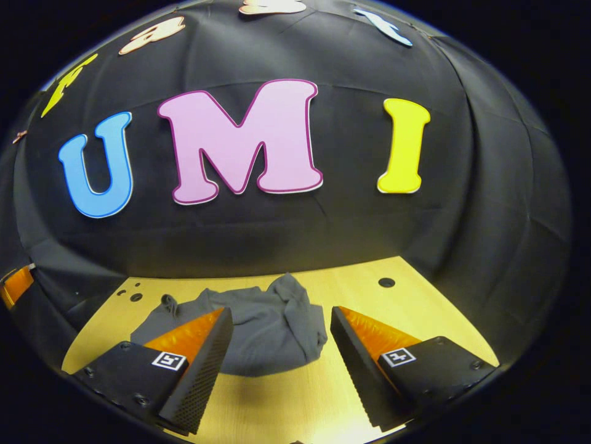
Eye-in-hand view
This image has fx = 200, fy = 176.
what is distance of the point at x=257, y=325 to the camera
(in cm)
40.1
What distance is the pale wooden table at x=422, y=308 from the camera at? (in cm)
38.7
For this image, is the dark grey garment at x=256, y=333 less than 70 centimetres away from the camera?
yes
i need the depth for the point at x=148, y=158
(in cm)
33.7
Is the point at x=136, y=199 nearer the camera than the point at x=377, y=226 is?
yes
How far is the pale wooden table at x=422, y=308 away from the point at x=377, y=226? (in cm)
30.0
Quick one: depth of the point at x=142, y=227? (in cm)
43.0
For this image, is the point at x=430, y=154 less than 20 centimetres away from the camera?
no
